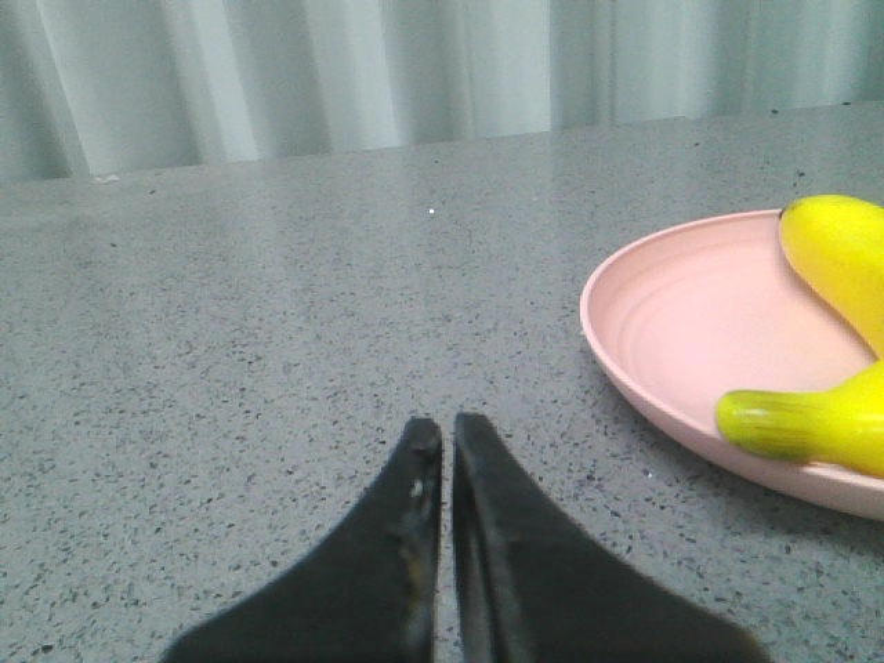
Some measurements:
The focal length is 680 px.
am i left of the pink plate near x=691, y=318 yes
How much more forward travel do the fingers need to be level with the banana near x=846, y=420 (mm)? 52 mm along the approach axis.
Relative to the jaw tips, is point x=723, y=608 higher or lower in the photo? In the photo, point x=723, y=608 appears lower than the jaw tips.
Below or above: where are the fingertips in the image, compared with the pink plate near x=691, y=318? In the image, the fingertips are below the pink plate near x=691, y=318.
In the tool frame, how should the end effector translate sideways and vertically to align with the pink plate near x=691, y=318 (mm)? Move the gripper 111 mm right and 38 mm down.
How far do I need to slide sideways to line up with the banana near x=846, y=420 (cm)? It's 10.2 cm right.
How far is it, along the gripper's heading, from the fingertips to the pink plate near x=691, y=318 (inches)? The pink plate near x=691, y=318 is 7.0 in ahead.
